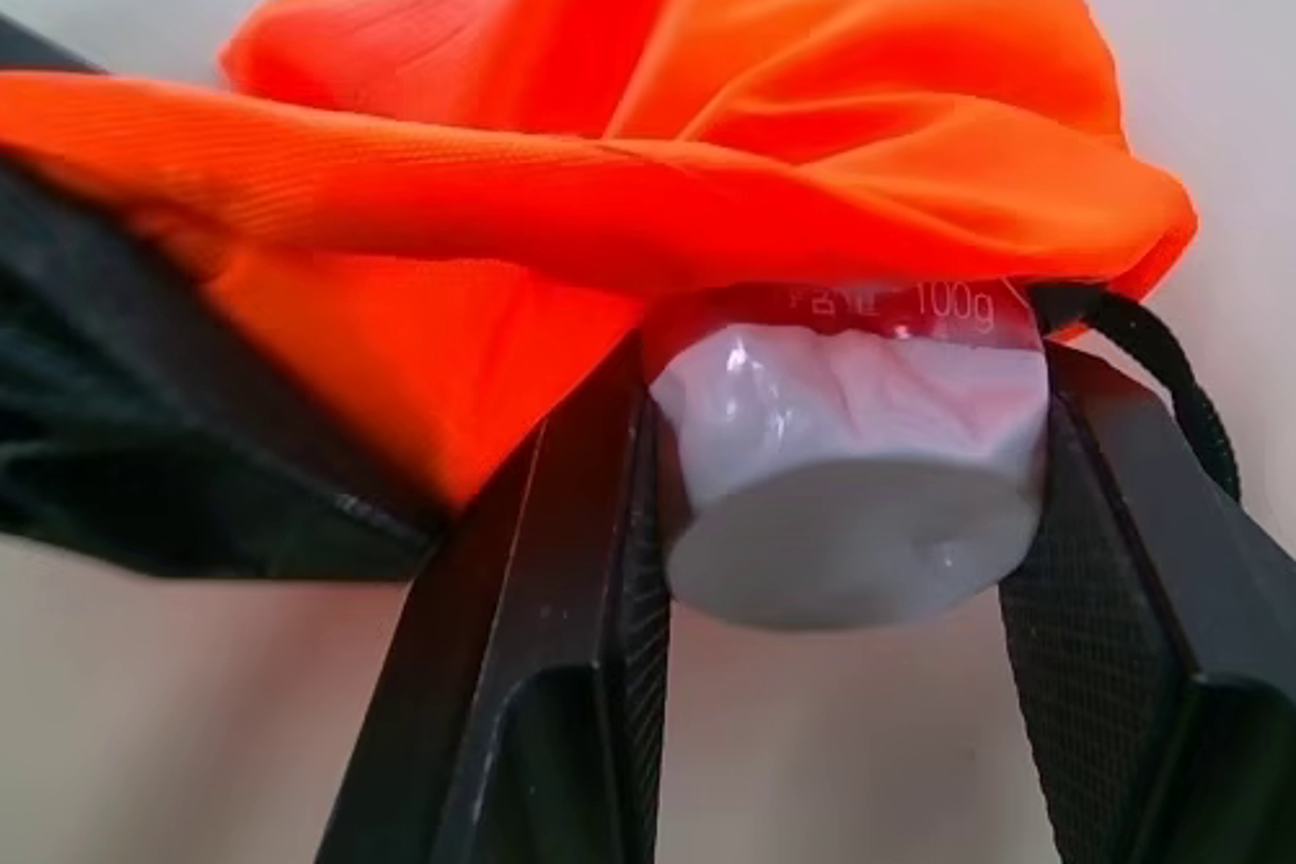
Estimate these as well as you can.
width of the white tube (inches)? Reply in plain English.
The white tube: about 1.0in.

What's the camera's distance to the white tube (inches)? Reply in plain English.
2.7in, roughly.

